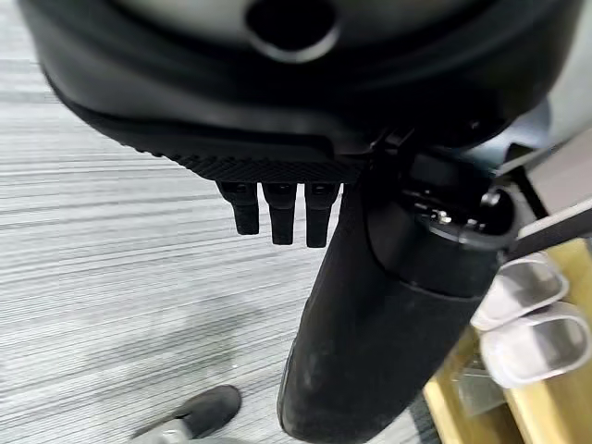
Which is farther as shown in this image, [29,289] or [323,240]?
[29,289]

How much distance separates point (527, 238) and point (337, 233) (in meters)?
0.370

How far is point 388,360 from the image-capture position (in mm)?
67

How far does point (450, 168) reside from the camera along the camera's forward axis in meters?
0.060

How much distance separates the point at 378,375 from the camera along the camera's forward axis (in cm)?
7.0

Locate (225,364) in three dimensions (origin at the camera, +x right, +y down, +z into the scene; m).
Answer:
(-0.162, 0.250, 0.533)

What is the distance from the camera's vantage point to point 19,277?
0.474 meters

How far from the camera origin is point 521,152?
64 millimetres

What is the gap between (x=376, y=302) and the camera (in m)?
0.060

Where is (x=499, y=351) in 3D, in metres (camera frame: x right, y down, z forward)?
(0.265, 0.169, 0.401)

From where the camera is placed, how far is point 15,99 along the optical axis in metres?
0.570

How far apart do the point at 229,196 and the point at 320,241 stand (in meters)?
0.072

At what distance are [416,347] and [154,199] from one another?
0.643m

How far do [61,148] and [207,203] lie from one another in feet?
0.982

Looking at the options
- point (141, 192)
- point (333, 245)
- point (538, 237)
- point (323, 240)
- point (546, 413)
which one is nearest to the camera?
point (333, 245)

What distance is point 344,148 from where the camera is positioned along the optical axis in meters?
0.062

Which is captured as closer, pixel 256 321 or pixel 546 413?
pixel 546 413

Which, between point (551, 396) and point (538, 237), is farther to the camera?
point (551, 396)

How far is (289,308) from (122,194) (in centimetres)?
41.6

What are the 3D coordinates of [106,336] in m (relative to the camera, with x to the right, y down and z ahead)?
(-0.354, 0.180, 0.488)

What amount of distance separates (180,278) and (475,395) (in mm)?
624

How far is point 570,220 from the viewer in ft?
0.993

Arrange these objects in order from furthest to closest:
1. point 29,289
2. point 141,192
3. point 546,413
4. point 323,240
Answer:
point 141,192 > point 29,289 > point 546,413 > point 323,240
